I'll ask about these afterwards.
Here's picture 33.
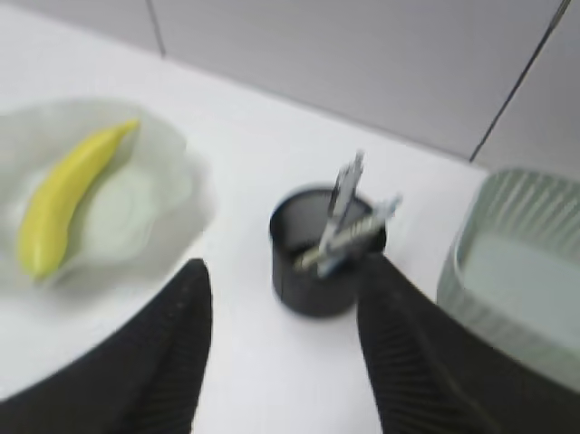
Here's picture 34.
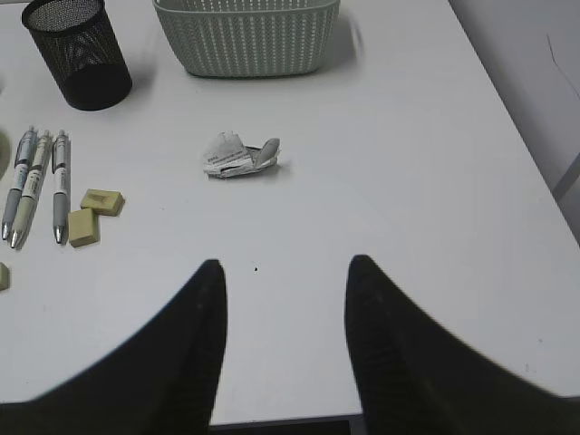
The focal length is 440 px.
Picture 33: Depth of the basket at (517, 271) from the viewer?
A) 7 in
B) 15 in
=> B)
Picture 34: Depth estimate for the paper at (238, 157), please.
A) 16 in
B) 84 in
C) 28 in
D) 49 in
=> A)
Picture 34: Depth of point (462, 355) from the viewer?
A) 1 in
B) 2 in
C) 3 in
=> C)
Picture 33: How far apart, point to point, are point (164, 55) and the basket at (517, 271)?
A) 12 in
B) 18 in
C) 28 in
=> B)
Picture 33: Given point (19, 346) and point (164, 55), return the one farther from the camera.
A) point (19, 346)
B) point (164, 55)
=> B)
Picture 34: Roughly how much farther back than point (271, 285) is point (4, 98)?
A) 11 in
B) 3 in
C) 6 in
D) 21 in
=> C)
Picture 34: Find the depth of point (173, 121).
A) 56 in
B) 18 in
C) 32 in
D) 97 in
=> B)
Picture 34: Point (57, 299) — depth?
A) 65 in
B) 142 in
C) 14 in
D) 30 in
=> C)
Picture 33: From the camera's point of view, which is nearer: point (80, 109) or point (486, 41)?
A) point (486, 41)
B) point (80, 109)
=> A)
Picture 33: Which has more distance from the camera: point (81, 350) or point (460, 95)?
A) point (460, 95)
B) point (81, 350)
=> A)
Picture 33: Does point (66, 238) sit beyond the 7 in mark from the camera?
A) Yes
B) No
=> A)
